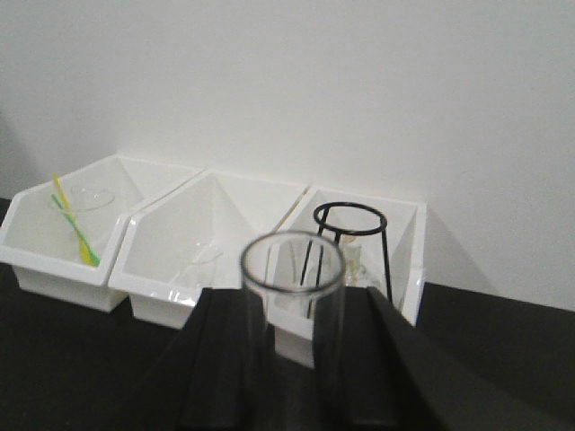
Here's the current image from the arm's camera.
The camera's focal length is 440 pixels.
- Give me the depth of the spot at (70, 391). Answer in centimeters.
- About 41.1 centimeters
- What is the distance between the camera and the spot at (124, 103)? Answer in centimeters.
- About 66.8 centimeters
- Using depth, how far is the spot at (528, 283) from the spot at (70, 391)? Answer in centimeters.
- About 54.3 centimeters
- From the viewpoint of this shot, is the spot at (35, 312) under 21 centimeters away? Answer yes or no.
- No
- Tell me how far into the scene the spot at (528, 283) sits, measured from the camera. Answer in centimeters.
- About 58.3 centimeters
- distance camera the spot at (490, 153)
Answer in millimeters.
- About 542 millimeters
